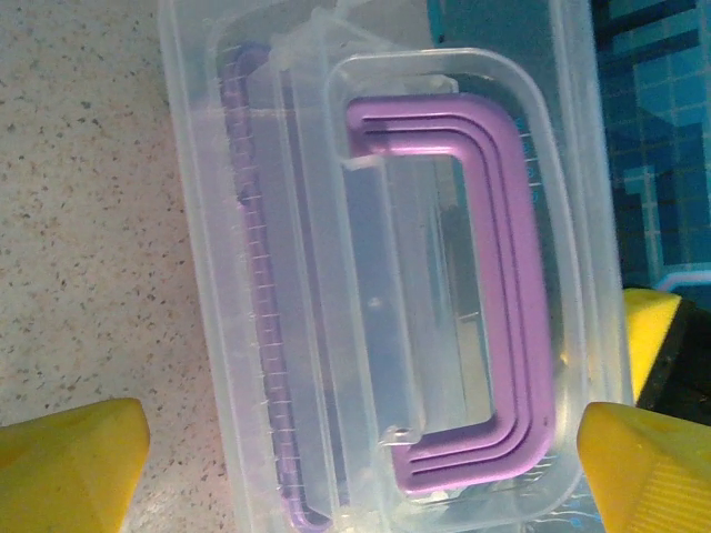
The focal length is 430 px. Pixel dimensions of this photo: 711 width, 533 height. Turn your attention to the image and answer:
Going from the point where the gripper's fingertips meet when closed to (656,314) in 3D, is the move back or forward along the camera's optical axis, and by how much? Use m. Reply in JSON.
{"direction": "forward", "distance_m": 0.104}

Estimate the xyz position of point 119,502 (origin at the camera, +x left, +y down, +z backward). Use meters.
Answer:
(0.047, 0.047, -0.084)

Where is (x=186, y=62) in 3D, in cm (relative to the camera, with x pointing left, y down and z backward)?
(10.6, -12.8, -26.9)

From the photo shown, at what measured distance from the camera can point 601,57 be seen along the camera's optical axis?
0.562 meters

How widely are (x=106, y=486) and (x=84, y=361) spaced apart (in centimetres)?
15.5

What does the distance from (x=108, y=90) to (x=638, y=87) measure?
604 mm

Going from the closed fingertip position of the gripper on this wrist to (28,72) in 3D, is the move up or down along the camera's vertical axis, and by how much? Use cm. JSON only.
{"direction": "up", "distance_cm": 12.5}

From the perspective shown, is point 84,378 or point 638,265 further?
point 638,265

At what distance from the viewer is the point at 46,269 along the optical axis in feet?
0.654

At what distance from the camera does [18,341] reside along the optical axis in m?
0.188

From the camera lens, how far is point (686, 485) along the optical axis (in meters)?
0.064

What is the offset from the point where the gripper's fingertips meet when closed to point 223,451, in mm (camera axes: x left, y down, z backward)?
(84, 82, -176)

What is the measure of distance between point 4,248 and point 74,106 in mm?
79

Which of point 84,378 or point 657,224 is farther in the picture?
point 657,224

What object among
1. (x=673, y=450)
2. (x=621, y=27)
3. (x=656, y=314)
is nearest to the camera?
(x=673, y=450)

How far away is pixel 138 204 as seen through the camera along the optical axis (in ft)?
0.782

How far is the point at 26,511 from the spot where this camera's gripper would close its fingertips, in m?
0.058

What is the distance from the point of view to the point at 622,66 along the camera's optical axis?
55.3 cm

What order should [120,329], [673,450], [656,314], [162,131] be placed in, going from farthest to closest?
[162,131] → [120,329] → [656,314] → [673,450]

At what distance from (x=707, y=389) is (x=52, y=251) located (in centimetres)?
31.4

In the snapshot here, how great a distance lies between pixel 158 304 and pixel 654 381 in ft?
0.855

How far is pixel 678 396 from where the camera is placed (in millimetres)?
205

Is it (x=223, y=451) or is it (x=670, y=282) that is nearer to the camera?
(x=223, y=451)

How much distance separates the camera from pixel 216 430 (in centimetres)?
26.7

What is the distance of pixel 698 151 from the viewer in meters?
0.528

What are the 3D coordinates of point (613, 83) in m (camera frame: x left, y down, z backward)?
(-0.339, -0.239, -0.561)

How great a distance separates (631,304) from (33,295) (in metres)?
0.274
